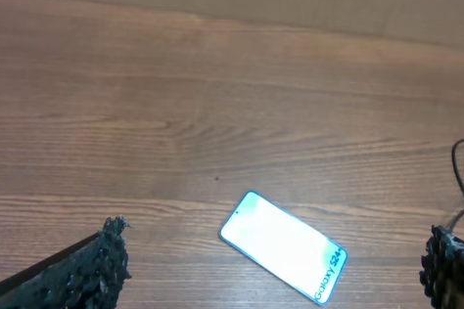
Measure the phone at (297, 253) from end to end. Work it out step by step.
Actual size ≈ 15.7 cm
Endpoints: (234, 211), (337, 280)
Apparent size = √((337 − 234)² + (280 − 211)²) = 124 px
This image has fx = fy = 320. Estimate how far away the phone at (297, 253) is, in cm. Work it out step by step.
Depth = focal length × actual size / apparent size = 320 × 15.7 / 124 = 40.5 cm
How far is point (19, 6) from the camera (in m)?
0.549
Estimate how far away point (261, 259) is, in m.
0.393
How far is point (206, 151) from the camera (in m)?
0.467
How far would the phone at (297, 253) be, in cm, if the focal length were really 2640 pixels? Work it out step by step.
Depth = focal length × actual size / apparent size = 2640 × 15.7 / 124 = 334.3 cm
